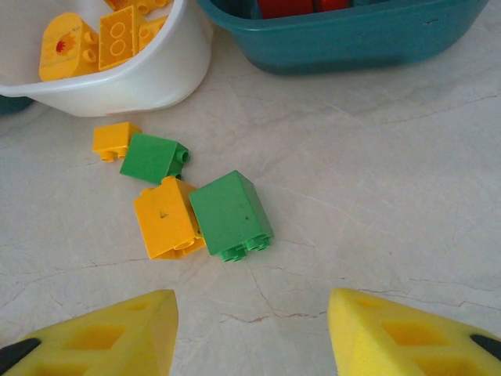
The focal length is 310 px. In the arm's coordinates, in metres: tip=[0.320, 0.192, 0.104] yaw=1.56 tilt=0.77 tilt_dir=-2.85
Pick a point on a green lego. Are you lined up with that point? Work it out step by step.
Green lego: at (229, 213)
Where the gripper would land if lowered straight down: (295, 289)
Gap right in the picture ≈ -0.028 m
Gap up in the picture ≈ 0.041 m
Picture right, in the arm's axes = (cos(yaw), sin(yaw)) = (cos(1.56), sin(1.56)) = (0.011, 1.000)
Picture up, in the arm's axes = (-sin(yaw), cos(yaw)) = (-1.000, 0.011)
Move = gap right × picture right + gap up × picture up = -0.028 × (0.011, 1.000) + 0.041 × (-1.000, 0.011) = (-0.041, -0.028) m
Goal = tip + move = (0.320, 0.192) + (-0.041, -0.028) = (0.279, 0.164) m
Distance to move = √((-0.041)² + (-0.028)²) = 0.050 m
Lined up (within 0.02 m)? 0.050 ≥ 0.02, so no
